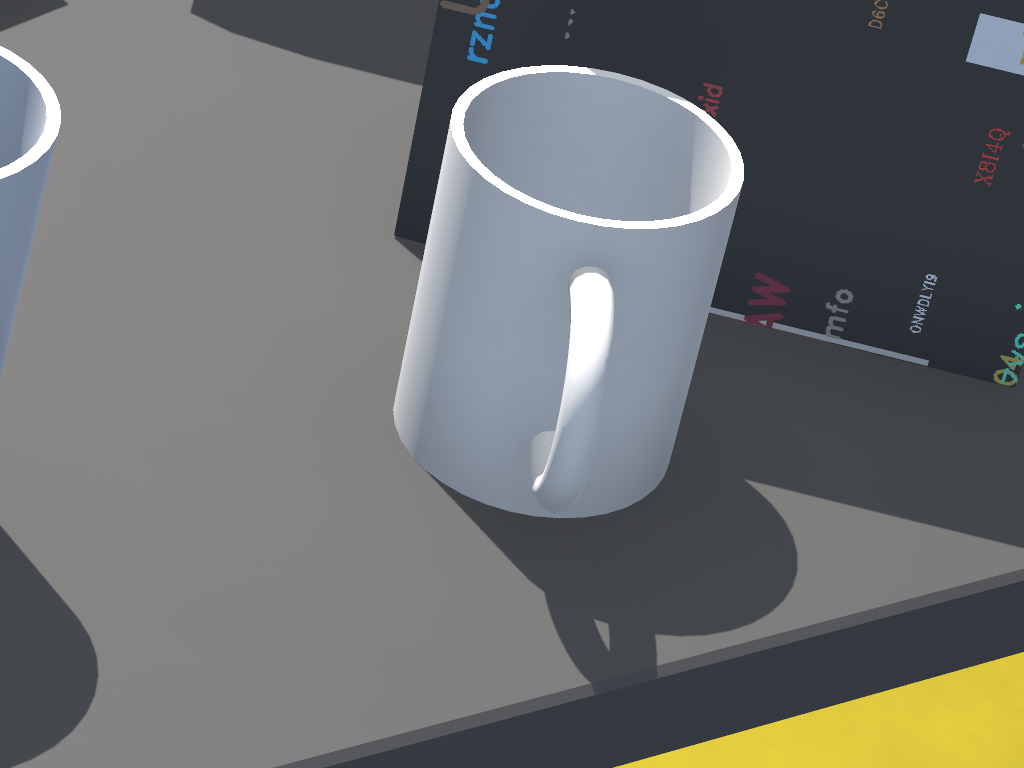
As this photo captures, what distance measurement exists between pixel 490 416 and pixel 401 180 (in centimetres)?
14.1

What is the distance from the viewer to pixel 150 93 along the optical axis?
2.985ft

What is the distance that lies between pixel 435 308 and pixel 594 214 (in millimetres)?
61

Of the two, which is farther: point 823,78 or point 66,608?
point 823,78

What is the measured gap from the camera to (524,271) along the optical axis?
749 millimetres

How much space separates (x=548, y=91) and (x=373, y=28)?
17.9 cm

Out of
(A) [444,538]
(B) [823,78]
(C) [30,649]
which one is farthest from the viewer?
(B) [823,78]

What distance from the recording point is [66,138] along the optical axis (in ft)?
2.899

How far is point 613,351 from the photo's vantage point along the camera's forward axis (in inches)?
29.92

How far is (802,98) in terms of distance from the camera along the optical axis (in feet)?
2.723

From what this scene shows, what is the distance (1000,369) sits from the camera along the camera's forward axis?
865 mm

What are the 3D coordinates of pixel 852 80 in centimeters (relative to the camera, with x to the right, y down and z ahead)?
(8.6, -7.6, 82.5)

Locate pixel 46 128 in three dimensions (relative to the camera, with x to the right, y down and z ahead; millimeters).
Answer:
(-98, -54, 687)

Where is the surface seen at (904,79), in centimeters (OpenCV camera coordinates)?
(9.9, -7.6, 82.2)

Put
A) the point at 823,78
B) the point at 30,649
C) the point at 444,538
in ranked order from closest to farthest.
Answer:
1. the point at 30,649
2. the point at 444,538
3. the point at 823,78

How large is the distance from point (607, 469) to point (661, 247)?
2.54 inches

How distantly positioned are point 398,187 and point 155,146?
67mm

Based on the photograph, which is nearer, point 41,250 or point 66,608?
point 66,608

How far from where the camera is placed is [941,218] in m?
0.843

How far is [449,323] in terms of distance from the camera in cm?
77.0

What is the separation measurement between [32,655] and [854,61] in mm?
260

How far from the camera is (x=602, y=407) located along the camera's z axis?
2.387 feet
